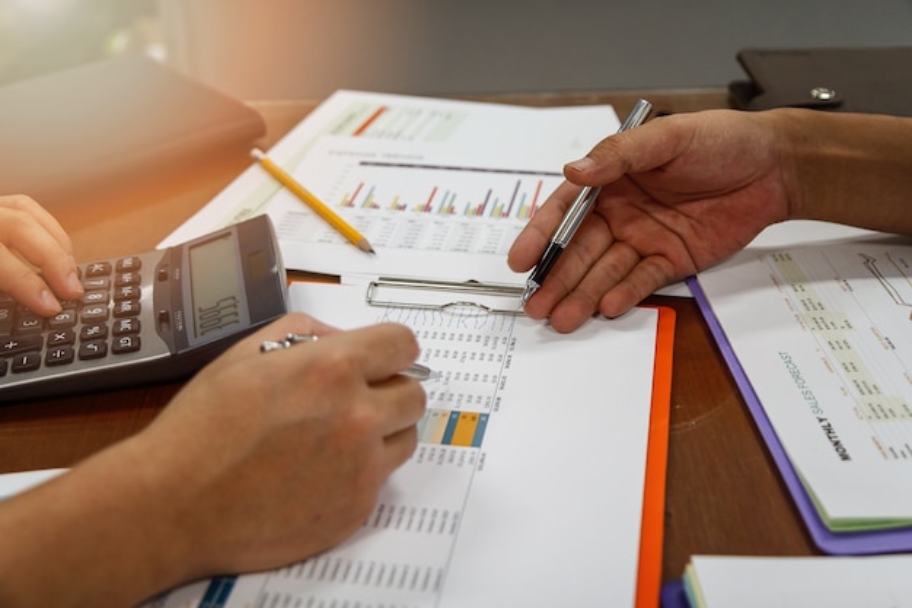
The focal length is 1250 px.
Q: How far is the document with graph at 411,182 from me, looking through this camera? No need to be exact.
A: About 83 centimetres.
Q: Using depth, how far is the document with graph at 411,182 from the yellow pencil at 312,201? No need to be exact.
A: About 7 centimetres.
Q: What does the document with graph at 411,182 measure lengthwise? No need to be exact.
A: About 31 centimetres.
